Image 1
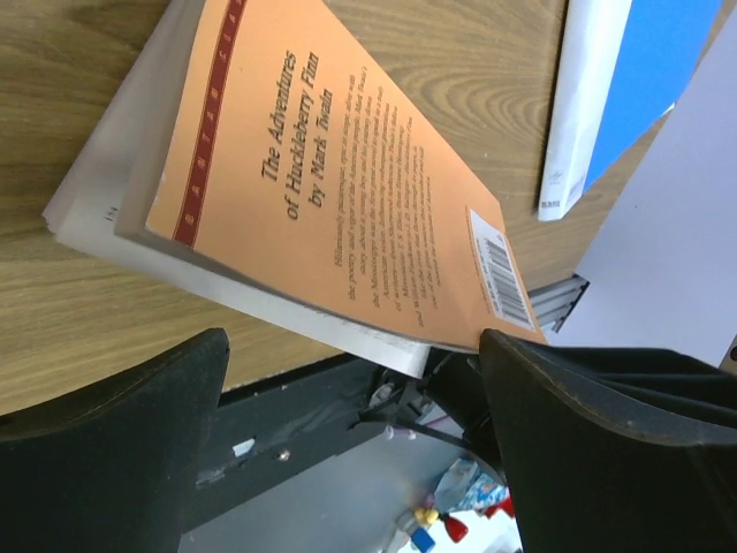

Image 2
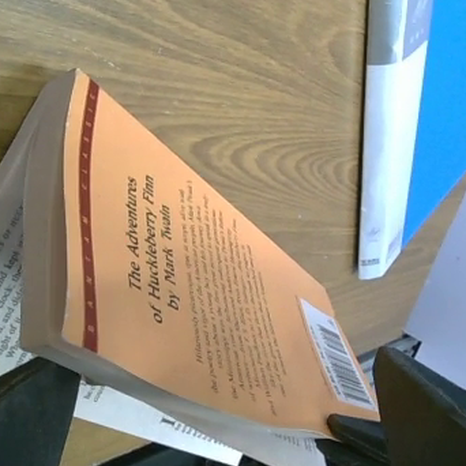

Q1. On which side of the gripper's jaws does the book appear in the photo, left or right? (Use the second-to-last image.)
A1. left

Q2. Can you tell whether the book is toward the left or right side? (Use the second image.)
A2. left

